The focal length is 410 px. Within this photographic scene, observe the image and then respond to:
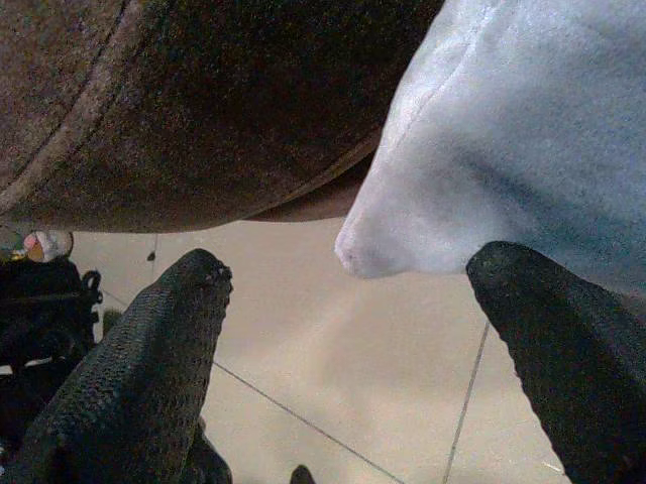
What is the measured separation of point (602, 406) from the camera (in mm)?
62

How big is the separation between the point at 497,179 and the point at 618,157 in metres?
0.02

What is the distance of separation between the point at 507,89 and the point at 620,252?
0.151 ft

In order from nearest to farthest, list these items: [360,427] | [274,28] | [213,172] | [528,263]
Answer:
[528,263], [274,28], [213,172], [360,427]

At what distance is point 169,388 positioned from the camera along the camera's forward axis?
6.7cm

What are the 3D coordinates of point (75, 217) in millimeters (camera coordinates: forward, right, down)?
(168, -104, -10)

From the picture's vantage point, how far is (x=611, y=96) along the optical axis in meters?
0.07

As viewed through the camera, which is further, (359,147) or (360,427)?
(360,427)

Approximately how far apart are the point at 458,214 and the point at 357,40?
2.77 inches

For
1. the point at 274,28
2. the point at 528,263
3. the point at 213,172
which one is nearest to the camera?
the point at 528,263

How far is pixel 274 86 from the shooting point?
0.435 ft

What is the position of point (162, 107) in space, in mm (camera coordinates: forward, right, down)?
(118, -48, -39)

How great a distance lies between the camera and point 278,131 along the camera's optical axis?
158 millimetres

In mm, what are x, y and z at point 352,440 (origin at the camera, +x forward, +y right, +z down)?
(493, 34, 244)

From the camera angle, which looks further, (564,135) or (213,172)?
(213,172)

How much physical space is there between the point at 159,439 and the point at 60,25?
0.321 ft

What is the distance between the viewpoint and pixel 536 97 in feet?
0.24

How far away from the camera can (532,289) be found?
0.08 meters

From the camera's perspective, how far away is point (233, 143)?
15.1cm

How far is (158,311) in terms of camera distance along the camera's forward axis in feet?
0.24

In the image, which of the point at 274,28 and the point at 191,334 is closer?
the point at 191,334

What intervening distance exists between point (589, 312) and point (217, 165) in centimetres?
13.5

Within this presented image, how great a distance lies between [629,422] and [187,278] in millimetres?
80
